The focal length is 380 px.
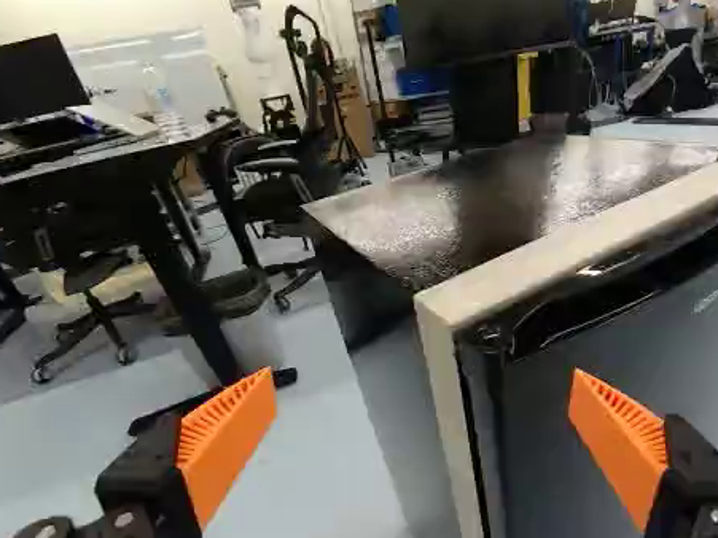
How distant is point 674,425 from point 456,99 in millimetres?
4329

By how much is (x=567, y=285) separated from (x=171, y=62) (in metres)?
4.994

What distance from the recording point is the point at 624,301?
22.6 cm

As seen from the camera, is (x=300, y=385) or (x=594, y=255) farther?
(x=300, y=385)

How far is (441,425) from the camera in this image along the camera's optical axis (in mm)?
309

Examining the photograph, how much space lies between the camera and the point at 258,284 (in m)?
1.414

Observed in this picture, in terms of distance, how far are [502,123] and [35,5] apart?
453.0 cm

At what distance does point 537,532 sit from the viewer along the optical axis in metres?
0.277

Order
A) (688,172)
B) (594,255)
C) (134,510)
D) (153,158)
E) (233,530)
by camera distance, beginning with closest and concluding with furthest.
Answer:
(134,510) < (594,255) < (688,172) < (153,158) < (233,530)

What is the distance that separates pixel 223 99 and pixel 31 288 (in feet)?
8.374

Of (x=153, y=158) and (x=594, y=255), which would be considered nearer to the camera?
(x=594, y=255)

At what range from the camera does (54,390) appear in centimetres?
187.7

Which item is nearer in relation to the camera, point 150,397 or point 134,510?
point 134,510

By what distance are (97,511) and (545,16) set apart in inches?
162.27

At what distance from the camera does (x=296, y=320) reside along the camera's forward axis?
1.863 meters

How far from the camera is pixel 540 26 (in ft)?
10.386

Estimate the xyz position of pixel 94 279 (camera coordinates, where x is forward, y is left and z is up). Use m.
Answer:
(1.831, 1.106, -0.053)

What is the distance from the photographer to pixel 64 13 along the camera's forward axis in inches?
163.41

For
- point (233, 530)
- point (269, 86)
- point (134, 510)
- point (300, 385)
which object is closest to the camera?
point (134, 510)

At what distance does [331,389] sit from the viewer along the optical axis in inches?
53.51

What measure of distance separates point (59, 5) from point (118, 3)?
1.629 feet

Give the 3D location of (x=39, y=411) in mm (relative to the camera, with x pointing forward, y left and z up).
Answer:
(1763, 1308, -598)

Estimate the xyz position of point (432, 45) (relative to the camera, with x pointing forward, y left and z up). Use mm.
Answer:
(3695, -714, 2132)
